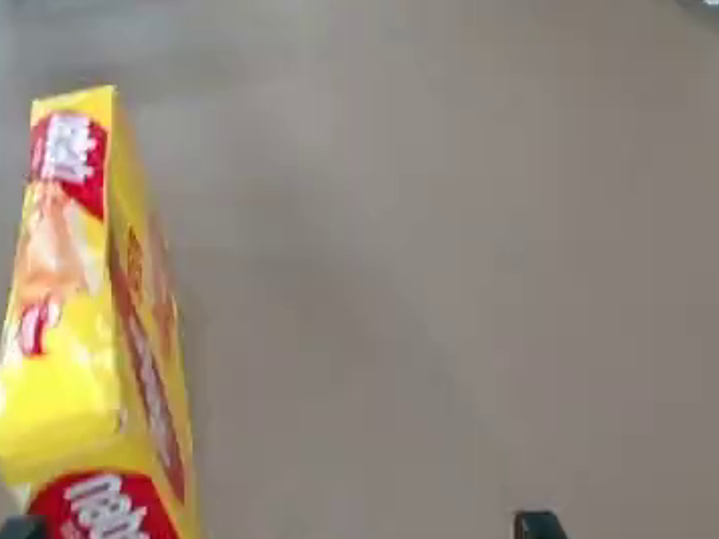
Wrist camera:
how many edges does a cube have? a cube has twelve edges.
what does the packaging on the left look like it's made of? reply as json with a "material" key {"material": "thin cardboard or shiny plastic wrap"}
Which one's nearer, point x=523, y=487 or the box near x=90, y=363? Answer in a sentence. Of point x=523, y=487 and the box near x=90, y=363, nearest the camera position is the box near x=90, y=363.
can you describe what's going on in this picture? a bright packet with red patches and white lettering stands on the left side of a plain, greyish-brown surface. most of the rest of the view is empty, and small dark tips poke in along the bottom edge. the image is a bit blurry.
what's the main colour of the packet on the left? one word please yellow
